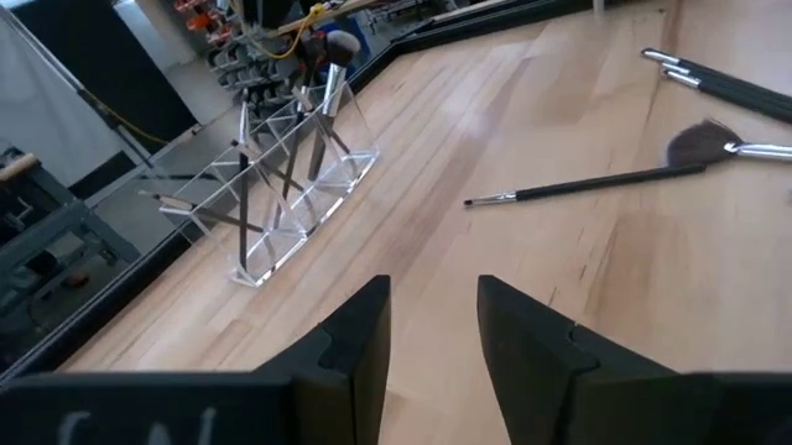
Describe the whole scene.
A black two-fingered gripper reaches over a light wooden tabletop with a dark edge. A clear divided organizer with several brushes in it stands on the left, and more brushes lie loose on the right. Behind the table is a cluttered workspace with racks and equipment.
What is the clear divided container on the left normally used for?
Holding and organizing small items
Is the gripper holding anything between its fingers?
No, the space between its fingers is empty.
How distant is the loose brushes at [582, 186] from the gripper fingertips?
18.0 centimetres
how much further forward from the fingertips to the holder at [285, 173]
23.3 centimetres
